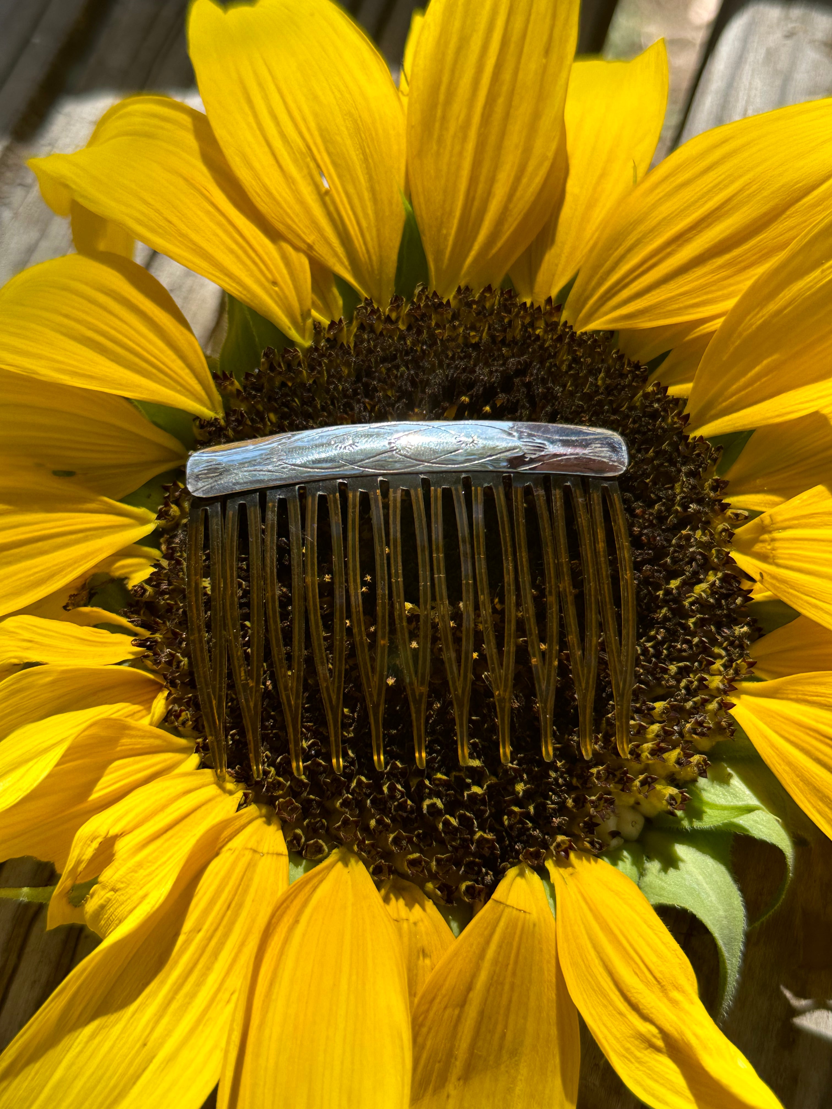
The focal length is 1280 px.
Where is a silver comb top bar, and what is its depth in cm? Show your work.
Position in the image: (405, 453)
Endpoints: (189, 463), (625, 446)
Apparent span = sqrt((625 - 189)**2 + (463 - 446)**2) = 436 px
Real span ~ 6.9 cm
Distance from the camera = focal length * real span / apparent span = 1280 * 6.9 / 436 = 20.3 cm
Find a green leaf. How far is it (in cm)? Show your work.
Position in the image: (699, 892)
Endpoints: (668, 832), (730, 1005)
Apparent span = sqrt((730 - 668)**2 + (1005 - 832)**2) = 184 px
Real span ~ 2.9 cm
Distance from the camera = focal length * real span / apparent span = 1280 * 2.9 / 184 = 20.2 cm
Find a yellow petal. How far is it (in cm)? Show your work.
Position in the image: (189, 208)
Endpoints: (93, 134), (308, 303)
Apparent span = sqrt((308 - 93)**2 + (303 - 134)**2) = 273 px
Real span ~ 4.6 cm
Distance from the camera = focal length * real span / apparent span = 1280 * 4.6 / 273 = 21.6 cm
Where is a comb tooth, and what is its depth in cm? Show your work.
Position in the image: (356, 611)
Endpoints: (356, 487), (378, 769)
Apparent span = sqrt((378 - 356)**2 + (769 - 487)**2) = 283 px
Real span ~ 4.5 cm
Distance from the camera = focal length * real span / apparent span = 1280 * 4.5 / 283 = 20.4 cm
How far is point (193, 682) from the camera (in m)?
0.212
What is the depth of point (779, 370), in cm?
21.0
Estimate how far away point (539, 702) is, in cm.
20.3
